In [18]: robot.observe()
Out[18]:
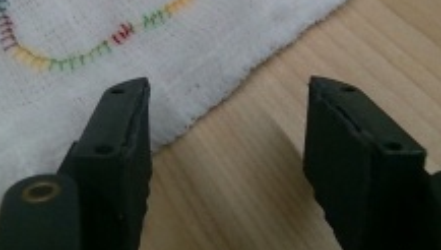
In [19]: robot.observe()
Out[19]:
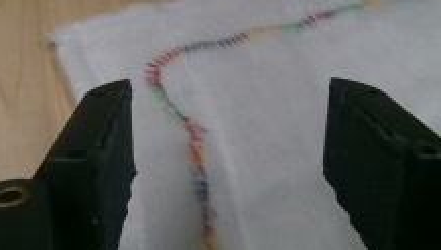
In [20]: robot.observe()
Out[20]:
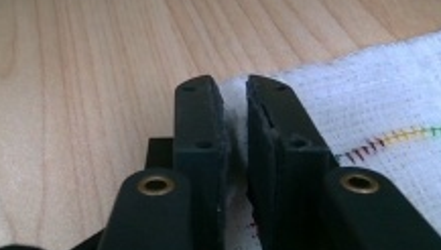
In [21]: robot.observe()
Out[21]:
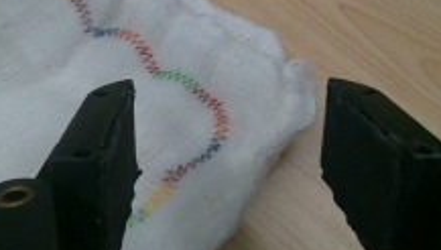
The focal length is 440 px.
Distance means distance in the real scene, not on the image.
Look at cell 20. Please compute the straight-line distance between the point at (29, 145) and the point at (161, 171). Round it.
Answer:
The direct distance between the point at (29, 145) and the point at (161, 171) works out to 2 in.
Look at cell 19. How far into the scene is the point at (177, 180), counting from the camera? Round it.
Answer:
The point at (177, 180) lies at roughly 6 in from the camera.
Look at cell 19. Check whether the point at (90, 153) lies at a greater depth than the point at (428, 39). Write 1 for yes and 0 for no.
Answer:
0
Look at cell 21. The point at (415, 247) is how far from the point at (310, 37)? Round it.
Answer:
The distance of the point at (310, 37) from the point at (415, 247) is about 5 in.
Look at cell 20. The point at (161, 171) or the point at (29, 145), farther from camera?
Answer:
Looking at the point at (161, 171) and the point at (29, 145), the one further back is the point at (29, 145).
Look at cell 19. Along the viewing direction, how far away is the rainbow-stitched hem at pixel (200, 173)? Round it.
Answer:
Judging by eye, the rainbow-stitched hem at pixel (200, 173) is 6 in from the camera.
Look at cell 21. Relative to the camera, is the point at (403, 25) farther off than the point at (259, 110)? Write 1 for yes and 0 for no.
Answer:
1
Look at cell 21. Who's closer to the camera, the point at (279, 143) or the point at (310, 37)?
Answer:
The point at (279, 143) and the point at (310, 37) differ in depth, and the closer of them is the point at (279, 143).
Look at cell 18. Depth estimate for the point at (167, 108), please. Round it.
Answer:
Judging by eye, the point at (167, 108) is 5 in from the camera.
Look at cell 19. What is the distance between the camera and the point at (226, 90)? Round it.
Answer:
The point at (226, 90) sits 6 in from the camera.
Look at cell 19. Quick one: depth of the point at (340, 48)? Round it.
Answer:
The estimated depth of the point at (340, 48) from the camera is 7 in.
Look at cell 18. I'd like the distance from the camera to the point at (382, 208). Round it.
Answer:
The camera sees the point at (382, 208) at a depth of 3 in.
